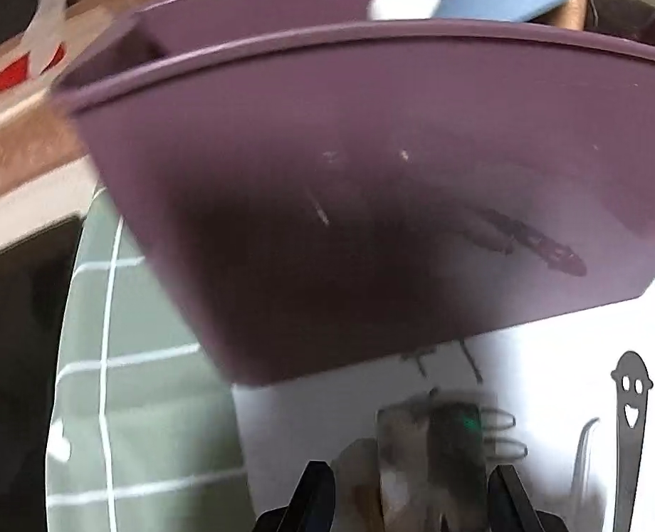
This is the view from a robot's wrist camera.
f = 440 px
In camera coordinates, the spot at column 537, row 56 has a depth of 7 centimetres.
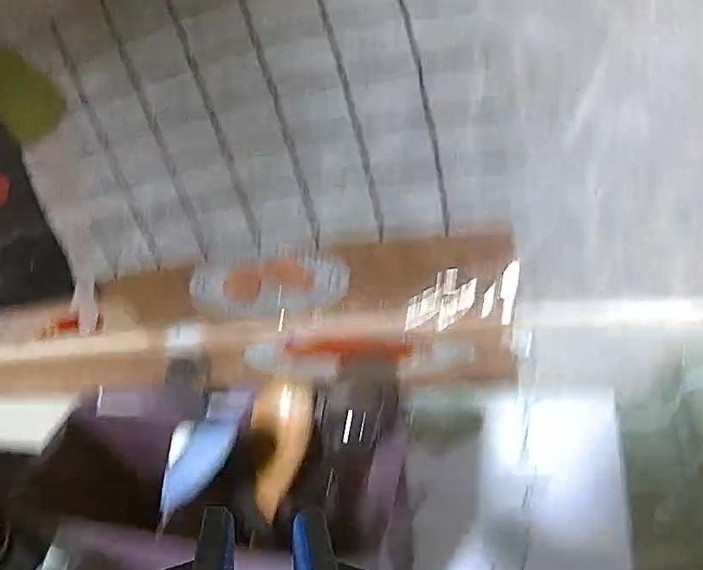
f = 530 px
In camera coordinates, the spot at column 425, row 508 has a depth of 29 centimetres.
